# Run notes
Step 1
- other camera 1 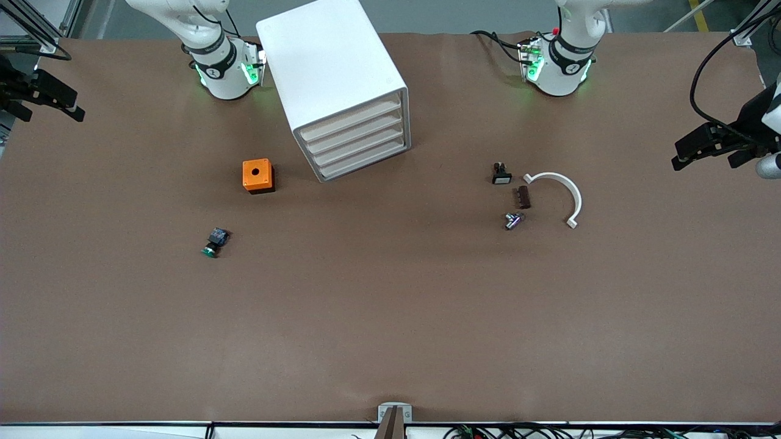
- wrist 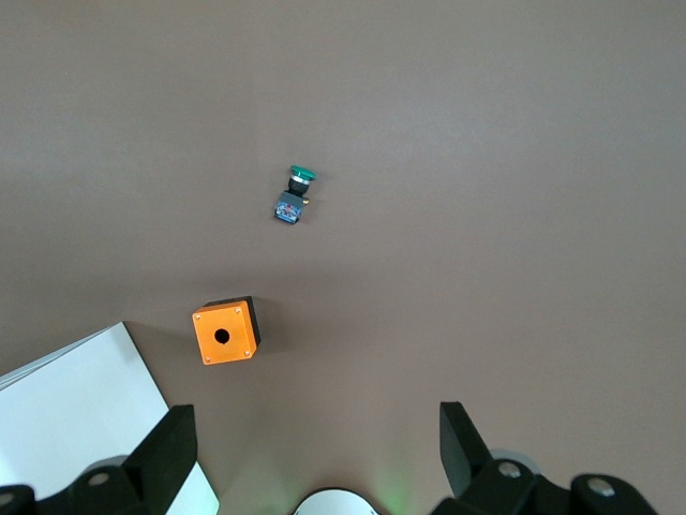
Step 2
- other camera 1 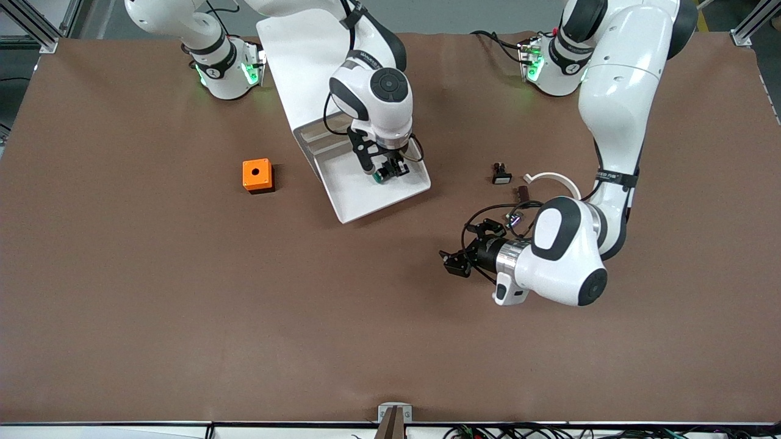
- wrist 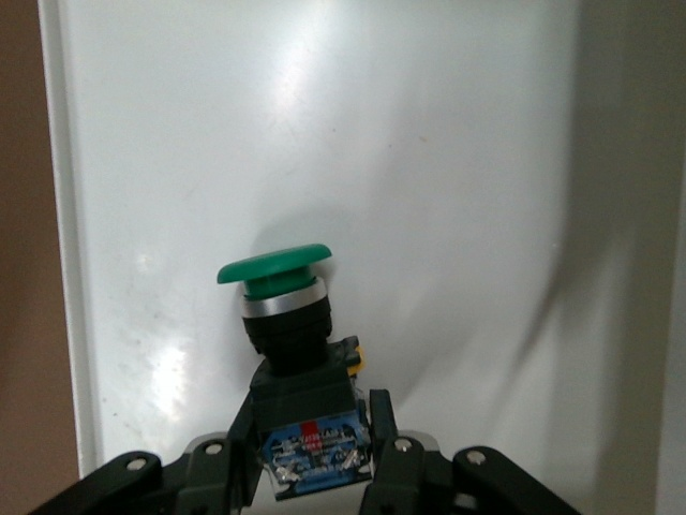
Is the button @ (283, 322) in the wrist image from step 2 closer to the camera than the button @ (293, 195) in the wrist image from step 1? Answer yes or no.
yes
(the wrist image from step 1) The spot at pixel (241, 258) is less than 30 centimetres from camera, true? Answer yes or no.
no
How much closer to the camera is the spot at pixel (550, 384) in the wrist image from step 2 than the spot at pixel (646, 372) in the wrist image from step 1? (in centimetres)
47.3 centimetres
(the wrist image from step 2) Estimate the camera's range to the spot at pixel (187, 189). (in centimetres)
15.7 centimetres
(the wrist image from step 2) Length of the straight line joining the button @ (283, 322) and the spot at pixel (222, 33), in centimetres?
10.8 centimetres
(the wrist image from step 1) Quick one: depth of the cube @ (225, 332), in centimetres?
59.7 centimetres
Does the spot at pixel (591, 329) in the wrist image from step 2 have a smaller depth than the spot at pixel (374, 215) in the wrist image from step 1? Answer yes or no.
yes
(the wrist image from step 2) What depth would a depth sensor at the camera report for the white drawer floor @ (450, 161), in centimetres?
16.0 centimetres
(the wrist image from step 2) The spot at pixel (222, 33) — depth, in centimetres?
15.1 centimetres
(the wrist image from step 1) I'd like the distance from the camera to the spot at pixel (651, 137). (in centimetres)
58.6 centimetres
